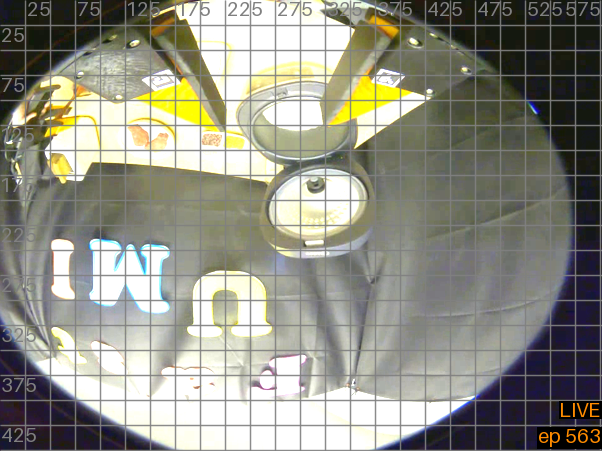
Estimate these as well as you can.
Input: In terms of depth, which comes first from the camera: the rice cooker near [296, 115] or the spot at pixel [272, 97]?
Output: the spot at pixel [272, 97]
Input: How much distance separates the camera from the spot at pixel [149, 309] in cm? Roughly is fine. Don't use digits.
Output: fifty-nine centimetres
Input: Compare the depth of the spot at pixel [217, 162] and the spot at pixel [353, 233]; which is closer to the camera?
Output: the spot at pixel [353, 233]
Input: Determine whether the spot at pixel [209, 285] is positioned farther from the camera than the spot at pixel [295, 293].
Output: no
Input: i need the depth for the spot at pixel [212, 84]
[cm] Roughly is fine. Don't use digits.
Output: eight centimetres
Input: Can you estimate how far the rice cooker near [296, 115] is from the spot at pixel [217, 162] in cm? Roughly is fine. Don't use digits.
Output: forty-four centimetres
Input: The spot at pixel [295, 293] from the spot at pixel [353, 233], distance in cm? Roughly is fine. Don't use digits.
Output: sixty-five centimetres
